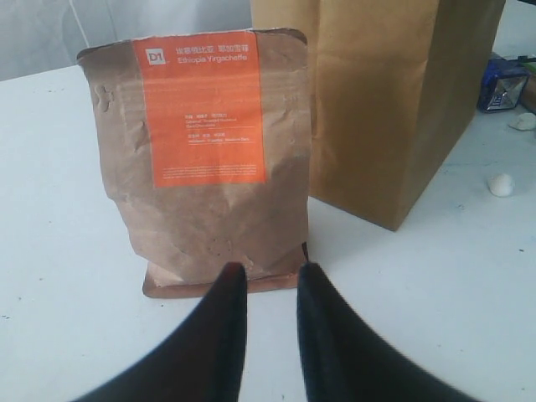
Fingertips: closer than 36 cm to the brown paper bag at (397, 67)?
yep
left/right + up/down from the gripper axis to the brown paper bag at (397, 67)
right 7.7 cm, up 4.9 cm
